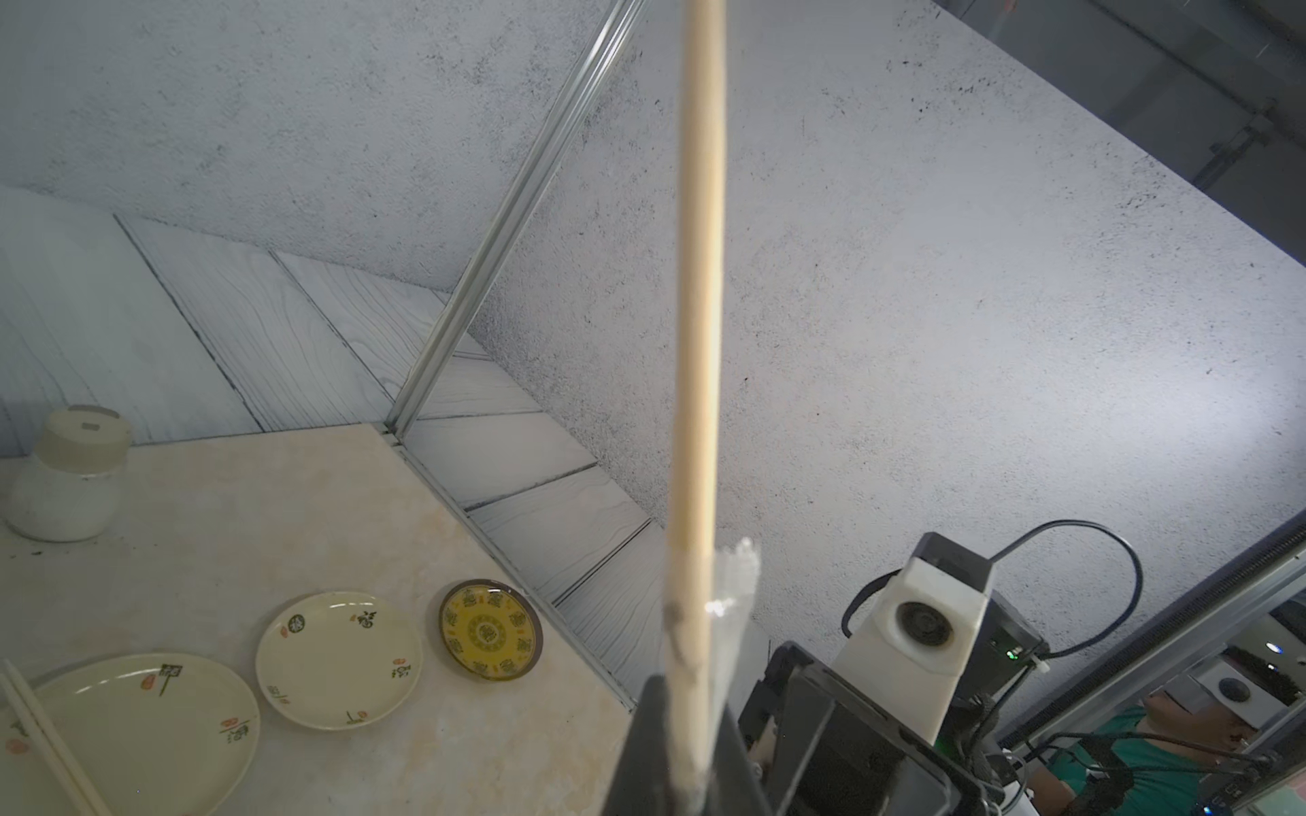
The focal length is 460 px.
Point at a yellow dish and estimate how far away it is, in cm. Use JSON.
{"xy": [492, 630], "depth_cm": 63.0}
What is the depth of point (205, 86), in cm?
39.1
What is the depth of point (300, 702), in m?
0.436
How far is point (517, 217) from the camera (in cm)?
72.2
